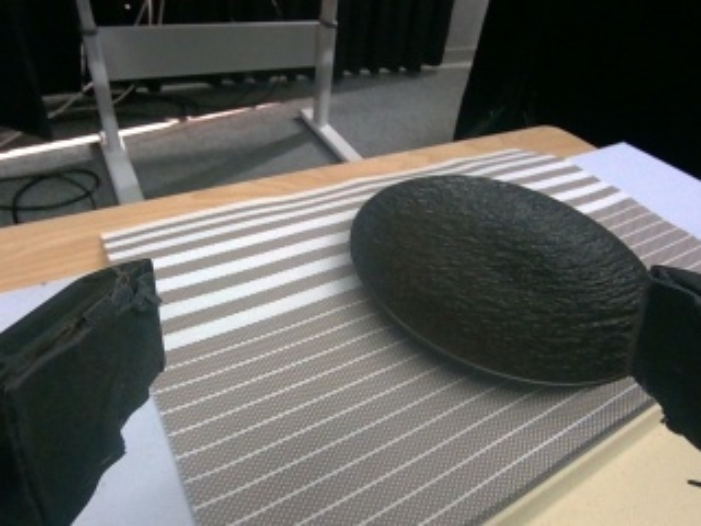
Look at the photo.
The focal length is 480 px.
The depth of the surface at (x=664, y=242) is 15.9 inches.
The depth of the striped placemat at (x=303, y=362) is 10.4 inches.
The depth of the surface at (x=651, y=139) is 41.9 inches.
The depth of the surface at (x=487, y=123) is 58.5 inches.
